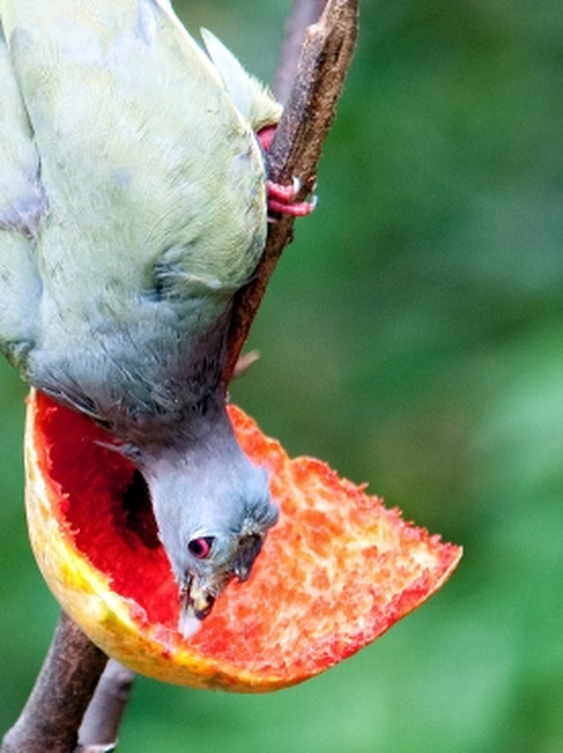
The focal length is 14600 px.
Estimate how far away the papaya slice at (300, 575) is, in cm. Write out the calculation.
Endpoints: (26, 523), (463, 553)
Real size ≈ 11.9 cm
Apparent size = √((463 - 26)² + (553 - 523)²) = 438 px
Distance = focal length · real size / apparent size = 14600 · 11.9 / 438 = 396.7 cm
